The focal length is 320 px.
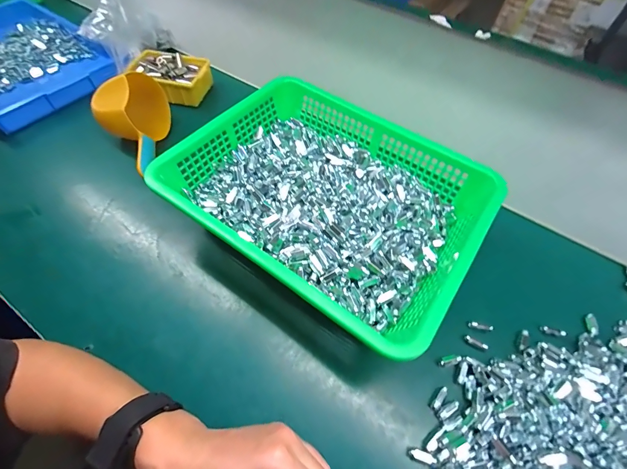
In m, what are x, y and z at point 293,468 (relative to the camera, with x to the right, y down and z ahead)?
(-0.014, 0.156, 0.212)

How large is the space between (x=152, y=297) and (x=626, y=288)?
0.686 meters

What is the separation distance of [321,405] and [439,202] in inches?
13.07

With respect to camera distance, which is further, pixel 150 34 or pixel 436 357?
pixel 150 34

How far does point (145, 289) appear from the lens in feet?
1.481

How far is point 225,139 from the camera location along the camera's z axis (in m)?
0.490

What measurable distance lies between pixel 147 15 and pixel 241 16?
0.233 metres

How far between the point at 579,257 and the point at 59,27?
1174mm

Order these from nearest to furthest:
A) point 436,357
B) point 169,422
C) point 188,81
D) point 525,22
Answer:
point 169,422
point 436,357
point 188,81
point 525,22

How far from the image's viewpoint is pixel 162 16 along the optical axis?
0.703 m

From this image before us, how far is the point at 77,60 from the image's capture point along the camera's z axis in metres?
0.715

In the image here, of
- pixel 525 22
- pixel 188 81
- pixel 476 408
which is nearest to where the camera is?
pixel 476 408

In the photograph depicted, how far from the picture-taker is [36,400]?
0.252 meters

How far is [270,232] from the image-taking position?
16.77 inches

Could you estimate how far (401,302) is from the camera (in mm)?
401

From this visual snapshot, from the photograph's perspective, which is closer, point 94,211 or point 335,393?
point 335,393

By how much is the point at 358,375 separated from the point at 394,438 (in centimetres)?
7.6

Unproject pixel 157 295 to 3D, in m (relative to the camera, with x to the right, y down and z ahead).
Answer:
(-0.220, 0.086, 0.449)

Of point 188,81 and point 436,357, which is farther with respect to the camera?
point 188,81

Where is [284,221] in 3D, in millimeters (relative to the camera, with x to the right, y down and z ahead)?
(-39, -18, 431)

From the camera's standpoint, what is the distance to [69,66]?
707mm

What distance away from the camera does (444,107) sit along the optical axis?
20.35 inches

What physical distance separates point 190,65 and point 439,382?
732 millimetres
